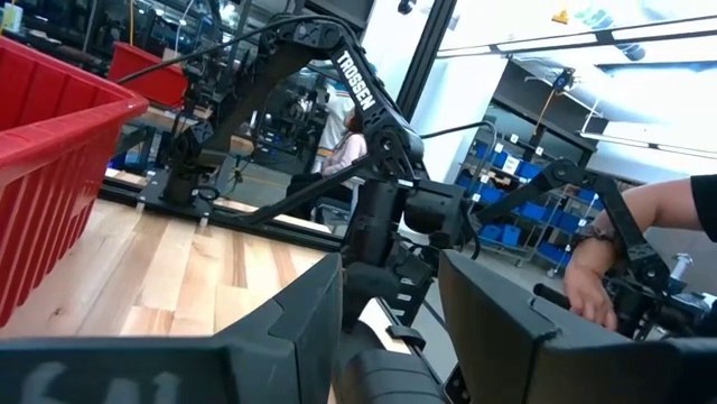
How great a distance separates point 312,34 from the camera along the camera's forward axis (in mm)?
540

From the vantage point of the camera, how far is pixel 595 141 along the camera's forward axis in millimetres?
5574

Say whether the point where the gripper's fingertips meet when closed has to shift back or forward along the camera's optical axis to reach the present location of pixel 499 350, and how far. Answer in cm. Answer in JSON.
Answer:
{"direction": "back", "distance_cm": 4.0}

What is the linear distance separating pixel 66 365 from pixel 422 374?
39.0 cm

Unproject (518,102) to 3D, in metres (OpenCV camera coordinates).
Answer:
(2.438, -1.599, 5.606)

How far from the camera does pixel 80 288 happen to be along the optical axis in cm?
39.7

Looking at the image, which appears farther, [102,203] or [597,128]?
[597,128]

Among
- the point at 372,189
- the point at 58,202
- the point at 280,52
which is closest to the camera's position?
the point at 58,202

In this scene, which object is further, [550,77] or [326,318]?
[550,77]

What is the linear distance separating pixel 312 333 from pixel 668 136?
248.26 inches

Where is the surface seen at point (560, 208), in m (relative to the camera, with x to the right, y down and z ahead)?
(3.157, 0.039, 5.705)

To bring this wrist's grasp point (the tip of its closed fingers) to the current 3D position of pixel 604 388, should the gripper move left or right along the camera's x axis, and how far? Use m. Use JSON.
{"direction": "right", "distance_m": 0.019}

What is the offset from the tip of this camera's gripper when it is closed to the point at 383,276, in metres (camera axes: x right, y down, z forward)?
(0.017, 0.066, 0.327)

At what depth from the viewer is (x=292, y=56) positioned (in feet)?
1.861

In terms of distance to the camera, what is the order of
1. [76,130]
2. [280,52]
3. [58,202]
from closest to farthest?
[76,130] → [58,202] → [280,52]

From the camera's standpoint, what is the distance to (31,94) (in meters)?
0.455

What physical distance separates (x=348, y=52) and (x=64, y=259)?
457mm

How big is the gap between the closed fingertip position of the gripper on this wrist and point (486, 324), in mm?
39

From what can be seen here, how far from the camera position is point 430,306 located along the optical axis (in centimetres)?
332.8

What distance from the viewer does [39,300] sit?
360 millimetres

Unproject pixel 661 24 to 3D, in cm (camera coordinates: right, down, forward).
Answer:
(213.7, -129.0, 255.3)

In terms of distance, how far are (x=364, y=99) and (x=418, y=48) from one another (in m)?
0.317

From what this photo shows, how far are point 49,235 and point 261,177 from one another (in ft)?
11.151

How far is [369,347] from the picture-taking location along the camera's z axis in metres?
0.459

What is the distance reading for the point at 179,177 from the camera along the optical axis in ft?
2.221

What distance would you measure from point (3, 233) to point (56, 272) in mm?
229

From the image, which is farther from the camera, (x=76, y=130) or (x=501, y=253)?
(x=501, y=253)
